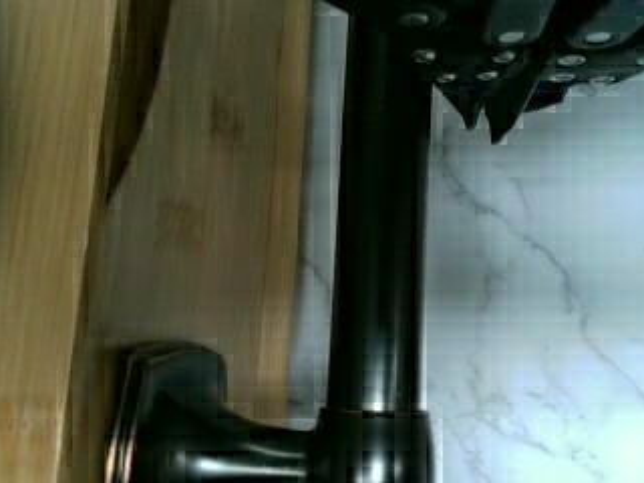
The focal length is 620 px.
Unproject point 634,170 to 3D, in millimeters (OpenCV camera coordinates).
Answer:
(101, -23, 194)

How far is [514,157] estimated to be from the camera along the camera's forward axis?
20.4cm

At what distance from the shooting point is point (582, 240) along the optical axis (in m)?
0.193

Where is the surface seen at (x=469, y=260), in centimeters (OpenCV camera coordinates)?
(4.8, 0.6, 20.1)

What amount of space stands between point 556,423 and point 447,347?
4.0 centimetres

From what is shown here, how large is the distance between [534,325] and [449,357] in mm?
29

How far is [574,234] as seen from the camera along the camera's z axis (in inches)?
7.65

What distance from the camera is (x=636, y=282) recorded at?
0.188 meters

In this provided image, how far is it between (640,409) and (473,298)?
0.193 feet

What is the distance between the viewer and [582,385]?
18.6 centimetres

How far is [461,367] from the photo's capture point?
0.196 meters

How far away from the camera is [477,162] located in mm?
206

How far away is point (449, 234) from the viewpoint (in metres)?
0.204

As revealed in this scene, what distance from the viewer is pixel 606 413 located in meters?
0.183

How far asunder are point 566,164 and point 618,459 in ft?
0.304

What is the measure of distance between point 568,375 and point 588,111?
0.284 ft

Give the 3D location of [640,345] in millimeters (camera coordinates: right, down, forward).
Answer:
(97, 32, 184)

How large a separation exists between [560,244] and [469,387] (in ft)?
0.177
